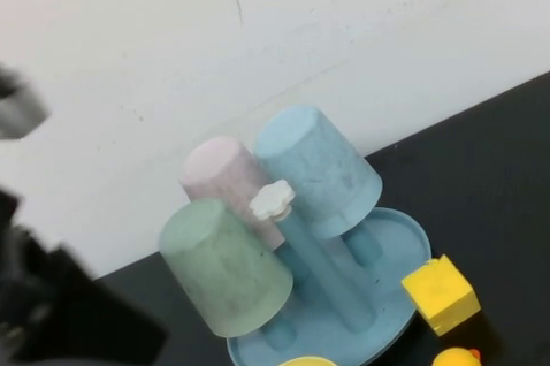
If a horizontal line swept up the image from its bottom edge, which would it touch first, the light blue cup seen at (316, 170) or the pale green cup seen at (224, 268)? the pale green cup
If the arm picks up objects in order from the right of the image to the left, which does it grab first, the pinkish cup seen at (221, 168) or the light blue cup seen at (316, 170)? the light blue cup
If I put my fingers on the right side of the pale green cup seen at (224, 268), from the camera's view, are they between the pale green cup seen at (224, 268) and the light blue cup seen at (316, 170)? yes
